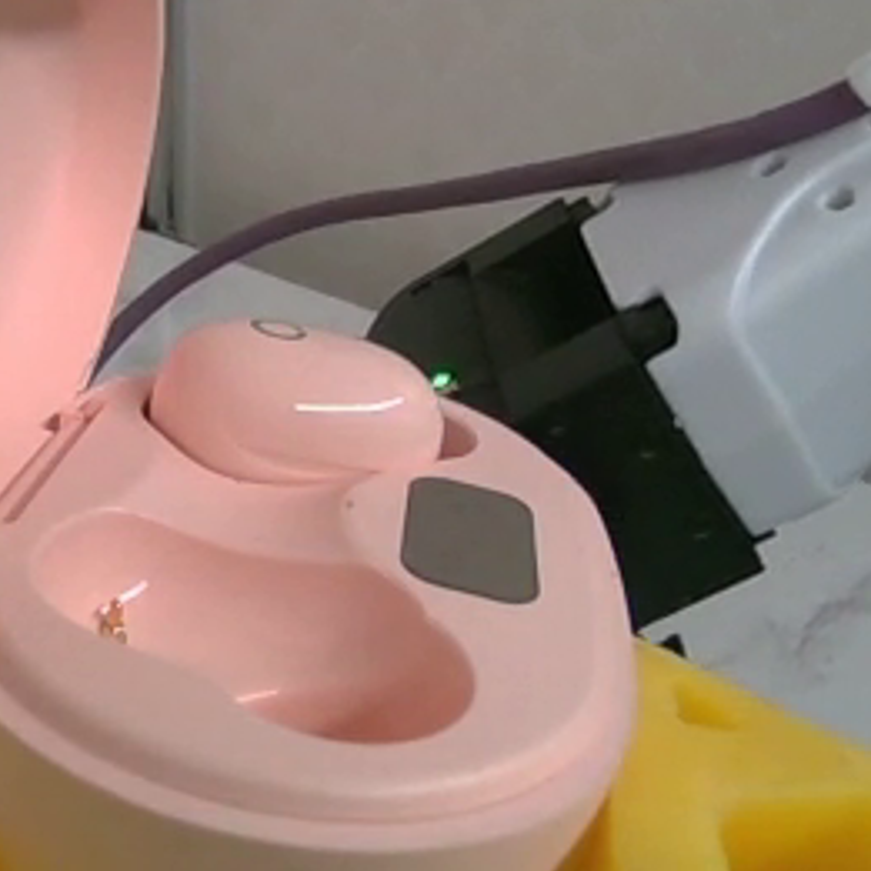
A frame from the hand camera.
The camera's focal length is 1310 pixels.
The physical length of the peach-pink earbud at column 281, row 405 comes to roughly 0.8 inches.
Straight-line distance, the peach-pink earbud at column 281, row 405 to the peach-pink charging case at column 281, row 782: 1.4 inches.
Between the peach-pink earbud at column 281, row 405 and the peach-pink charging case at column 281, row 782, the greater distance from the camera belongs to the peach-pink earbud.
